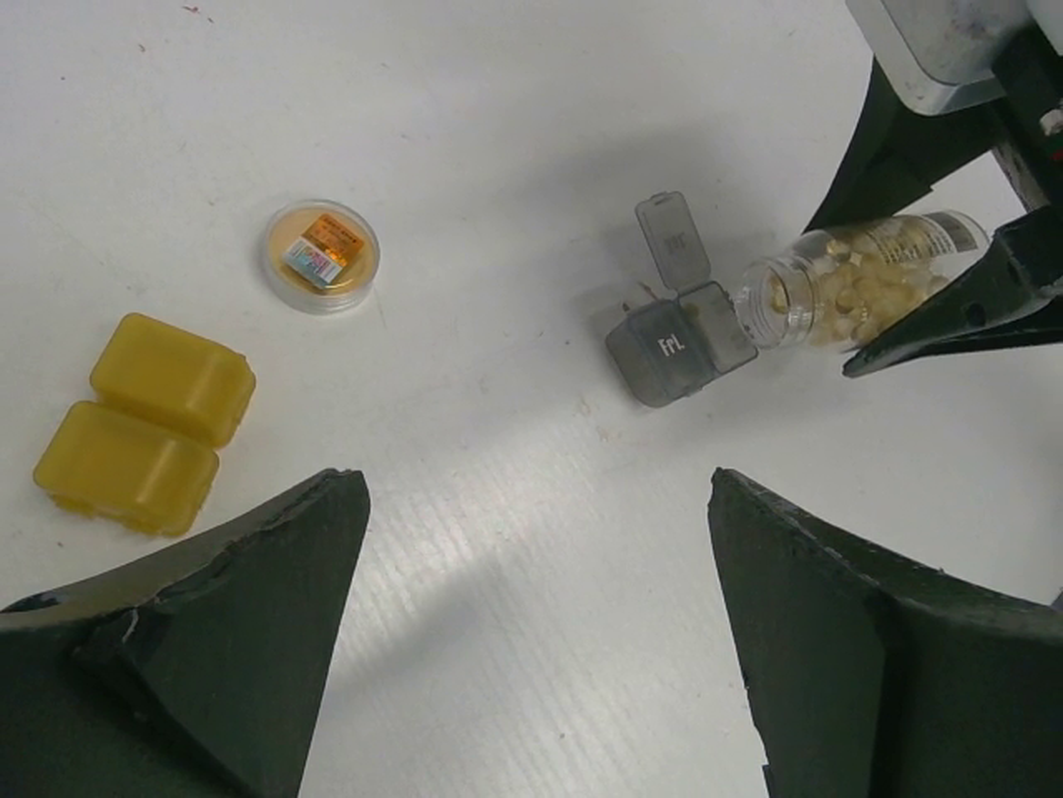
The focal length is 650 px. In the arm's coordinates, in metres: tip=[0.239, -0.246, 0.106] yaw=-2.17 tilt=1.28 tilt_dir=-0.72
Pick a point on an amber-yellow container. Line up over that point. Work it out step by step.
Amber-yellow container: pixel (117, 466)
Spot straight below the gripper: (437, 543)
Gap right in the picture ≈ -0.096 m
Gap up in the picture ≈ 0.009 m
Picture right, in the arm's axes = (cos(yaw), sin(yaw)) = (cos(-2.17), sin(-2.17)) = (-0.564, -0.826)
Picture up, in the arm's axes = (-sin(yaw), cos(yaw)) = (0.826, -0.564)
Move = gap right · picture right + gap up · picture up = -0.096 · (-0.564, -0.826) + 0.009 · (0.826, -0.564) = (0.062, 0.074) m
Goal = tip + move = (0.239, -0.246) + (0.062, 0.074) = (0.301, -0.172) m
Distance to move = √(0.062² + 0.074²) = 0.097 m
Lined up already (within 0.02 m)? 0.097 ≥ 0.02, so no
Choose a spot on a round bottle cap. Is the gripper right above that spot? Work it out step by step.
Round bottle cap: pixel (319, 248)
Spot straight below the gripper: (437, 543)
Gap right in the picture ≈ -0.053 m
Gap up in the picture ≈ 0.094 m
Picture right, in the arm's axes = (cos(yaw), sin(yaw)) = (cos(-2.17), sin(-2.17)) = (-0.564, -0.826)
Picture up, in the arm's axes = (-sin(yaw), cos(yaw)) = (0.826, -0.564)
Move = gap right · picture right + gap up · picture up = -0.053 · (-0.564, -0.826) + 0.094 · (0.826, -0.564) = (0.108, -0.009) m
Goal = tip + move = (0.239, -0.246) + (0.108, -0.009) = (0.347, -0.255) m
Distance to move = √(0.108² + (-0.009)²) = 0.108 m
Lined up (within 0.02 m)? 0.108 ≥ 0.02, so no
